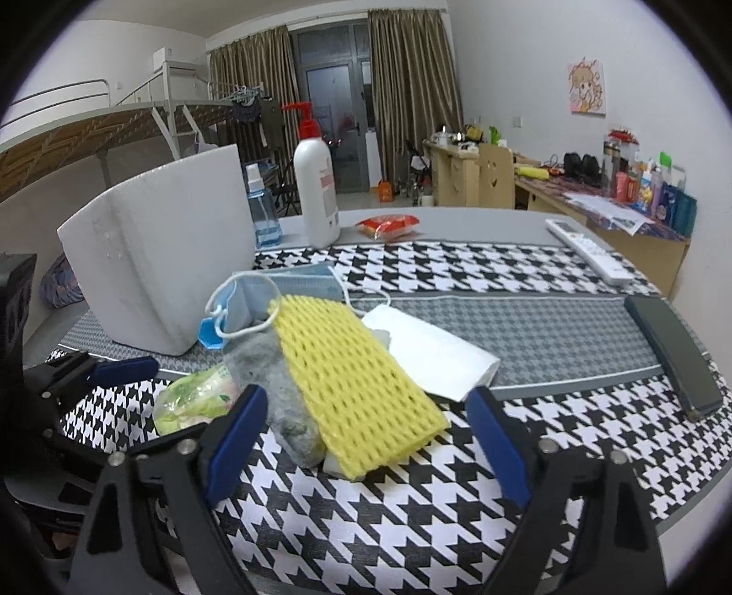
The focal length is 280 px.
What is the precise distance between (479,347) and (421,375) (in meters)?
0.06

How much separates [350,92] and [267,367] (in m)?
3.93

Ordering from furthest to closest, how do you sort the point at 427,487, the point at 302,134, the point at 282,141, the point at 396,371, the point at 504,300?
the point at 282,141
the point at 302,134
the point at 504,300
the point at 396,371
the point at 427,487

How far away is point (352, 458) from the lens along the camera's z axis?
0.11m

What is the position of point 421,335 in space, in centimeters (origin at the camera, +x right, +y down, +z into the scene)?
(3.8, 1.6, 19.1)

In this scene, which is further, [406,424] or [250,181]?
[250,181]

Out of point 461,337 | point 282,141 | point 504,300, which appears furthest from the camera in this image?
point 282,141

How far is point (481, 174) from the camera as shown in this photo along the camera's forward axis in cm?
108.7

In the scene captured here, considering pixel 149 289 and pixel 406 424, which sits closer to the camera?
pixel 406 424

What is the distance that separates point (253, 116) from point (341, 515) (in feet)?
10.37

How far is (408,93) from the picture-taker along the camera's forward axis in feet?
8.73

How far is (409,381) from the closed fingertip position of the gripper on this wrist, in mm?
33

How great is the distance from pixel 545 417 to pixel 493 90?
273.5cm

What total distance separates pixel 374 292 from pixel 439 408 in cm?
13.5

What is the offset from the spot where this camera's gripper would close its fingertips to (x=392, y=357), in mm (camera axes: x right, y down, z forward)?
(14, -9, 37)

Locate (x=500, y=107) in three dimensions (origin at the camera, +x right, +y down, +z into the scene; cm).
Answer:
(112.4, -171.6, 168.6)

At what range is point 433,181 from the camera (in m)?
2.56

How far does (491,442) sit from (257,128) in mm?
4073

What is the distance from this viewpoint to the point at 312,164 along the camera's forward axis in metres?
0.29

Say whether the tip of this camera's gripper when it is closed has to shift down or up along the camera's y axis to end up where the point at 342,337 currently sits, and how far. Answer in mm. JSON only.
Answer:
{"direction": "up", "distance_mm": 22}

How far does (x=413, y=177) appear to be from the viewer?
2850 millimetres

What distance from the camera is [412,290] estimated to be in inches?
10.23

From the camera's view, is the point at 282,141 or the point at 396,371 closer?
the point at 396,371

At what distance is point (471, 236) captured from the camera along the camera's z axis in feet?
1.16

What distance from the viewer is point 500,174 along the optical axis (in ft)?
2.87

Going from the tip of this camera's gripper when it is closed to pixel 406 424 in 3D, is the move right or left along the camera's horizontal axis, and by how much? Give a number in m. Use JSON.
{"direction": "right", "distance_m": 0.019}

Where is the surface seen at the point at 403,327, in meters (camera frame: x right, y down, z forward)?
(0.026, 0.011, 0.199)
